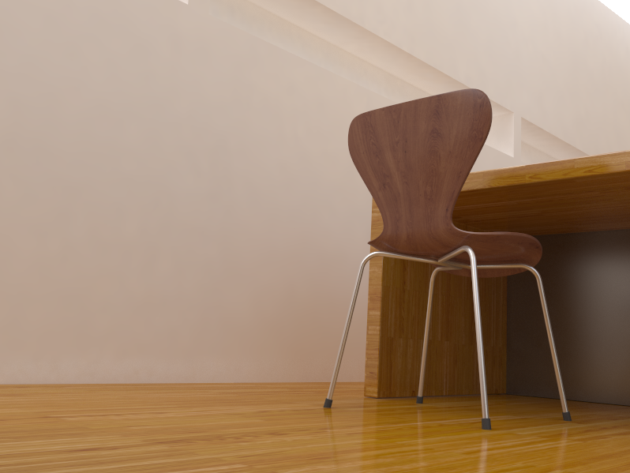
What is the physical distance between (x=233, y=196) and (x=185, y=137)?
0.26 metres

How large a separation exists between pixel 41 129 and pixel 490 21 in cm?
266

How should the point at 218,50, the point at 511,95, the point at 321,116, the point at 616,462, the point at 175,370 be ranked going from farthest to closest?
1. the point at 511,95
2. the point at 321,116
3. the point at 218,50
4. the point at 175,370
5. the point at 616,462

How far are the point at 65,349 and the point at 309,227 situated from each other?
40.4 inches

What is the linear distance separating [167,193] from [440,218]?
100 cm

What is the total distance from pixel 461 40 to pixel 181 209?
197 centimetres

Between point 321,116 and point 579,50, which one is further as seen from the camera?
point 579,50

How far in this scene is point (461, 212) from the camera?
2.12 m

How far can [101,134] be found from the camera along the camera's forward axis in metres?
2.03

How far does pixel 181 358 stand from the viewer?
2179mm

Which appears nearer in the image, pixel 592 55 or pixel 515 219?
pixel 515 219

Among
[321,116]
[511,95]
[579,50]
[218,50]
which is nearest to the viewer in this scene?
[218,50]

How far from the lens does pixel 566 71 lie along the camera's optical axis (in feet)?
14.6

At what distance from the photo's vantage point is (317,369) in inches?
103

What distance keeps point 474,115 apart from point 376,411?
0.69 metres

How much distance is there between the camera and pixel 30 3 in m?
1.90

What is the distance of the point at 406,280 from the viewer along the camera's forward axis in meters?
2.08

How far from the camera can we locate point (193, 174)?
7.39ft

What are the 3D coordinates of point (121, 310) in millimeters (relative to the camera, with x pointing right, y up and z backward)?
(-557, -214, -2042)

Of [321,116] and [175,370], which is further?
[321,116]

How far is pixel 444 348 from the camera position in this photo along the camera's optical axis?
86.4 inches

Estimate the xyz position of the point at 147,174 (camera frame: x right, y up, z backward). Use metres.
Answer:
(-0.51, 0.19, -2.13)

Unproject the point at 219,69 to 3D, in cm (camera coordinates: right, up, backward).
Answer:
(-32, 56, -236)
